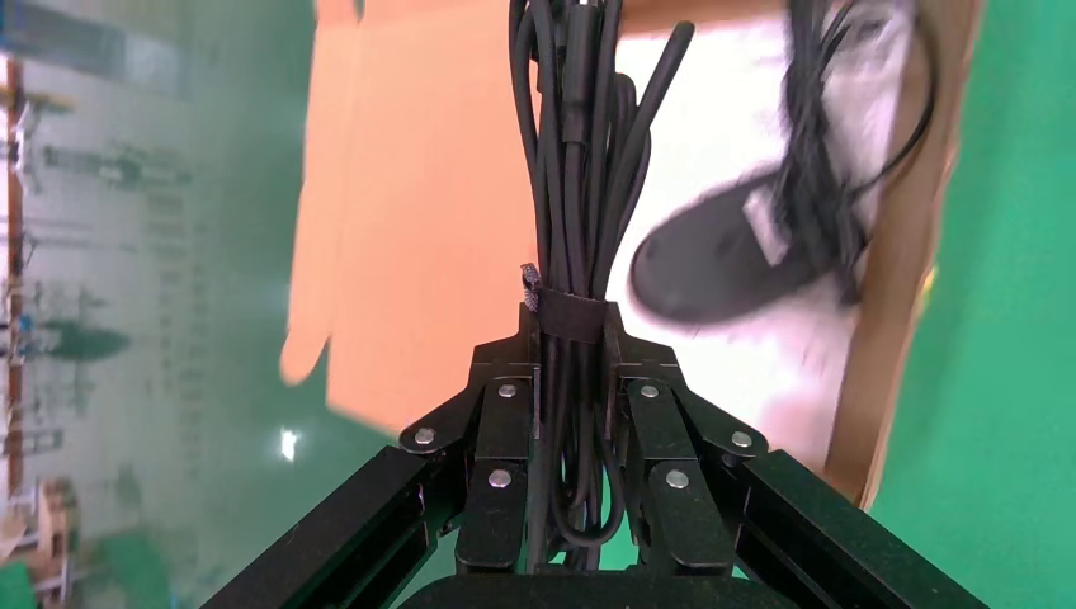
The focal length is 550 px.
Operator: In the real world, how wide is the black mouse at (718,263)? In cm, please. No need to be exact. Answer in a sentence.
Robot: Edge to edge, the black mouse at (718,263) spans 8 cm.
Operator: What distance is the black mouse at (718,263) from the camera at? In cm, please. No need to be exact. Answer in a sentence.
Robot: The depth of the black mouse at (718,263) is 27 cm.
